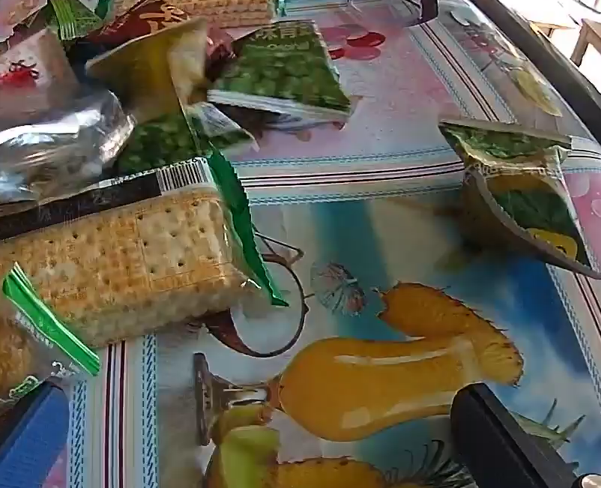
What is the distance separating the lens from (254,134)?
0.18 m

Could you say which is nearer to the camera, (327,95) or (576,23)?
(327,95)

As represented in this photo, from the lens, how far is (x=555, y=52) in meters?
0.25

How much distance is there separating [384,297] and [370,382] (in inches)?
1.10

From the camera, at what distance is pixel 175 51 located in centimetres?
15.8

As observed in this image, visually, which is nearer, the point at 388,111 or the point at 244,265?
the point at 244,265

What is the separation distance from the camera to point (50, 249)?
115 mm

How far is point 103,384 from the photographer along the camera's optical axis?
113 mm

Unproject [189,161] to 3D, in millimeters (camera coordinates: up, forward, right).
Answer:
(26, 139, -34)

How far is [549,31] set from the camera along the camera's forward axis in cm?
145.7

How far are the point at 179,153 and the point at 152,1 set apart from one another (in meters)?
0.09

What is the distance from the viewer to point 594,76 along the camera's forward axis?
120.4 cm

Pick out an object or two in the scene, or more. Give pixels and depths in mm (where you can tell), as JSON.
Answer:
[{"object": "clear crinkled bag", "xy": [35, 140]}, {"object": "green-edged cracker pack", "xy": [110, 252], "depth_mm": 116}, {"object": "green pea packet", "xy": [282, 73], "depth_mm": 166}]

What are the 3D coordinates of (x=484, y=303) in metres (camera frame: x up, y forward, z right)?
(-0.018, 0.136, 0.058)

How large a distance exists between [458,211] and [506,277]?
30 mm

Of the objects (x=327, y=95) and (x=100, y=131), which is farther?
(x=327, y=95)

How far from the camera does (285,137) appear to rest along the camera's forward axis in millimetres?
179
